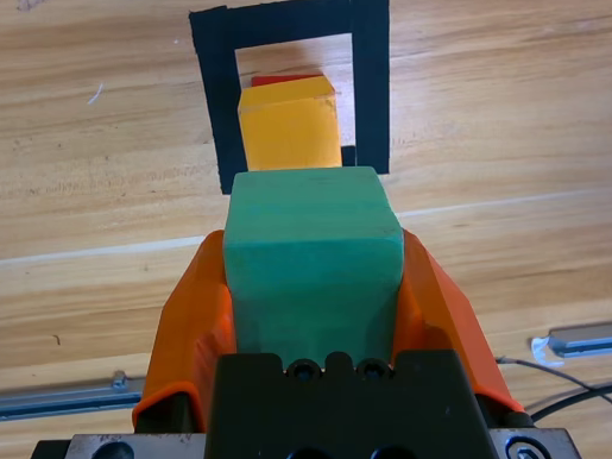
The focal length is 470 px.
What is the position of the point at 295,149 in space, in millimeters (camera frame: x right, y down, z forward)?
(-5, -33, 191)

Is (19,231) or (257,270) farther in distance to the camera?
(19,231)

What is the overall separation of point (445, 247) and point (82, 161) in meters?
0.23

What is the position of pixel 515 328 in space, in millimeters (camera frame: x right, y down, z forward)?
(155, 73, 356)

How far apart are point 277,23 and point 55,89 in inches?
4.93

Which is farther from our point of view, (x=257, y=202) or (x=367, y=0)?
(x=367, y=0)

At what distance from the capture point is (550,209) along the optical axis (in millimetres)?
309

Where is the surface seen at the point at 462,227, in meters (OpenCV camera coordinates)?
(0.101, -0.001, 0.309)

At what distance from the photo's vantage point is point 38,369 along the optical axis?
1.103 ft

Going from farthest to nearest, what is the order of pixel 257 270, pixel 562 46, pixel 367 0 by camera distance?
1. pixel 562 46
2. pixel 367 0
3. pixel 257 270

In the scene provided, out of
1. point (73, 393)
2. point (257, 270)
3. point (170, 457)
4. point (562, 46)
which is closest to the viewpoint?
point (170, 457)

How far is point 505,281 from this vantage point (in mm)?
333

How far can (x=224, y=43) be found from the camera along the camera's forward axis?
0.24 metres

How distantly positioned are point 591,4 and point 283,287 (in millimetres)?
244

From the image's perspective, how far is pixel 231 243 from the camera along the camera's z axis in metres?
0.11

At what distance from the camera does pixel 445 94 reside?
26.5 cm

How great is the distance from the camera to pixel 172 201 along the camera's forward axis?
281 mm

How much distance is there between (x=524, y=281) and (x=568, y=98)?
127 millimetres

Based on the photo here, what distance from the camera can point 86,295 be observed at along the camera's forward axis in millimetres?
308

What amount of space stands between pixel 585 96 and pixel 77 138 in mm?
291

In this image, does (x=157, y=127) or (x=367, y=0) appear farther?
(x=157, y=127)

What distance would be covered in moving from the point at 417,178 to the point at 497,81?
0.07 meters

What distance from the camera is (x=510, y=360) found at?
37.0 centimetres
